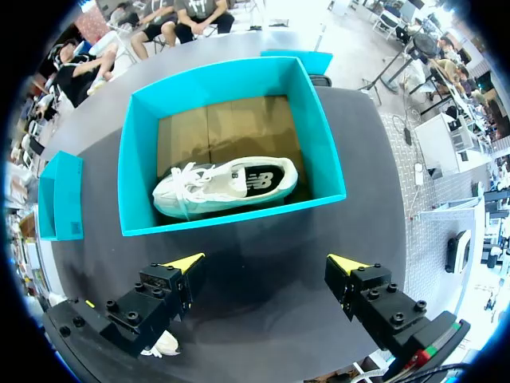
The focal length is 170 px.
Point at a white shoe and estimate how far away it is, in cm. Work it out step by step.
Location: (226, 183)
Edge pixels: (220, 164), (230, 209)
Size in pixels = √((230 − 220)² + (209 − 164)²) = 46 px
True size ≈ 7.5 cm
Distance = focal length × true size / size in pixels = 170 × 7.5 / 46 = 27.7 cm
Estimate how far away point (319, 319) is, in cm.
34.0
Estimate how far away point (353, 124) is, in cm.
40.2
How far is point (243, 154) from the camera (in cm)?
36.6
